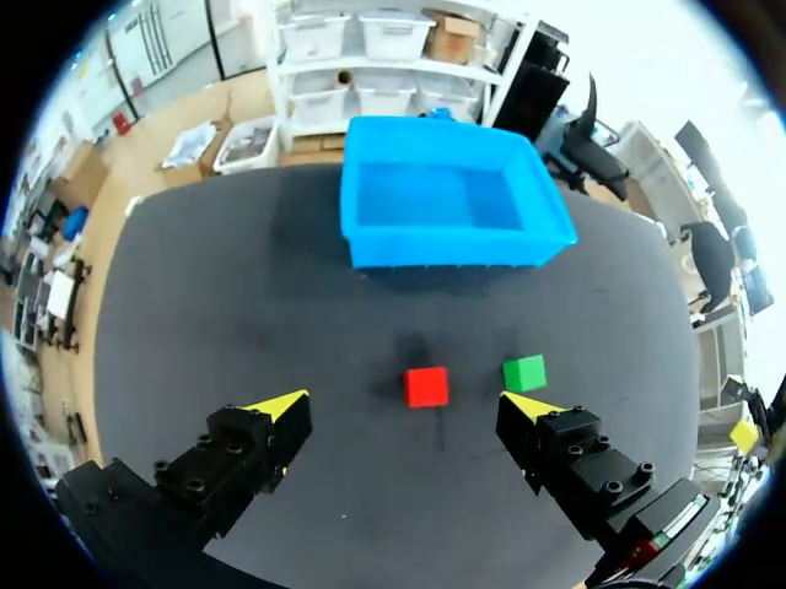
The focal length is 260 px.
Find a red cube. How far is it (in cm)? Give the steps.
Pixel: (426, 383)
Opposite edges: (405, 388), (447, 386)
Apparent size = sqrt((447 - 405)**2 + (388 - 386)**2) = 42 px
Actual size ~ 3.4 cm
Depth = focal length * actual size / apparent size = 260 * 3.4 / 42 = 21.0 cm
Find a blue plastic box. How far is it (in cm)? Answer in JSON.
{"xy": [440, 193], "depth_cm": 29.4}
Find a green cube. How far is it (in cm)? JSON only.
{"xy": [522, 373], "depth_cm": 21.1}
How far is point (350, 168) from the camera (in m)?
0.207
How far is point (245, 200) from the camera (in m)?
0.264
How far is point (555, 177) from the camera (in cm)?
133.5
